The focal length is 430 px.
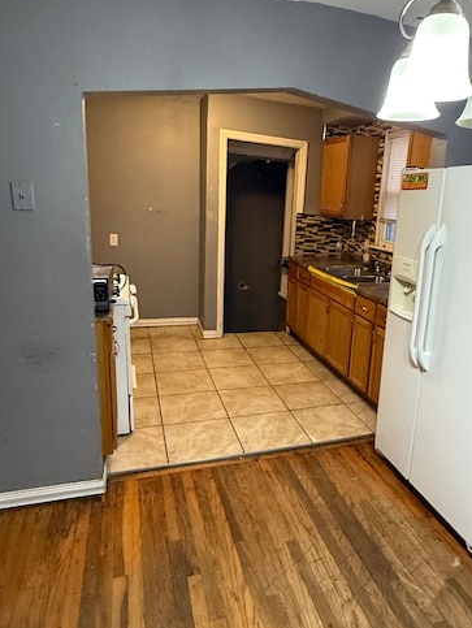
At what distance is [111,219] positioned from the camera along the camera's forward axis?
485cm

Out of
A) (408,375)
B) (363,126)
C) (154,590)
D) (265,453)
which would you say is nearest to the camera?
(154,590)

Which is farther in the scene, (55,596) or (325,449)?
(325,449)

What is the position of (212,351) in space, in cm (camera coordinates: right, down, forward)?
(-20, 38, 453)

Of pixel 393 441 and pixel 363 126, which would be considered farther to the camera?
pixel 363 126

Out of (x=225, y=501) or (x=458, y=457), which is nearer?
(x=458, y=457)

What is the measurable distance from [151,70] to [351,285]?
2273mm

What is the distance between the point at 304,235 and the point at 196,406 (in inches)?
101

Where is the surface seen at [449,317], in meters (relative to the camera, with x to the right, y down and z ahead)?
(1.04, 0.02, 1.99)

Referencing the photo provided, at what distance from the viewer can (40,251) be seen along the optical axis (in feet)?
6.89

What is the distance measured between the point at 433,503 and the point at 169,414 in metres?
1.87

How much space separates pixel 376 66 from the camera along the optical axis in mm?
2181

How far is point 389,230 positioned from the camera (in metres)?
4.17

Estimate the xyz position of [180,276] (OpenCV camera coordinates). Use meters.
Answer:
(-0.61, -0.45, 5.17)

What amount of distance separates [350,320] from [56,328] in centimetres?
229

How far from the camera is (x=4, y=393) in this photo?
2.23 m

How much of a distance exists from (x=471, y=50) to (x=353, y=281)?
79.8 inches

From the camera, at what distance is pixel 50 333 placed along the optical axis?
220 centimetres

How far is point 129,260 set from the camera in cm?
501

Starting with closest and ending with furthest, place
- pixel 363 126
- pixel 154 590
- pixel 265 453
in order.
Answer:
pixel 154 590, pixel 265 453, pixel 363 126

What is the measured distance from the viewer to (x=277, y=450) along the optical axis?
9.22 feet

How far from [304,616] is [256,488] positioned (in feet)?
2.61

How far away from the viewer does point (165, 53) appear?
6.54 feet
